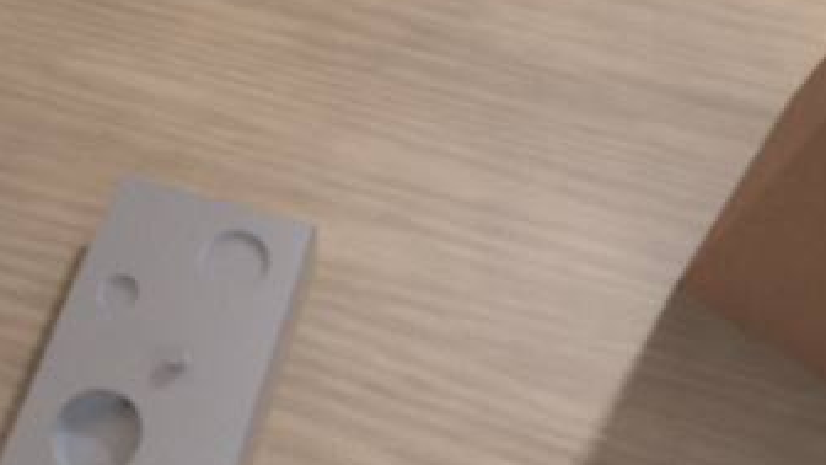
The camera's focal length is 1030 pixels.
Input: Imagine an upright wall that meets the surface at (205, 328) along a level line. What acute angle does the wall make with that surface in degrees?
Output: 90°
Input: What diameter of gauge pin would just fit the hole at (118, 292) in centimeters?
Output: 1.0 centimetres
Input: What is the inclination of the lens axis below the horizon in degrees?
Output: 66°
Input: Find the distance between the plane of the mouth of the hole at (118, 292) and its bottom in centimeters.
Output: 0.4 centimetres
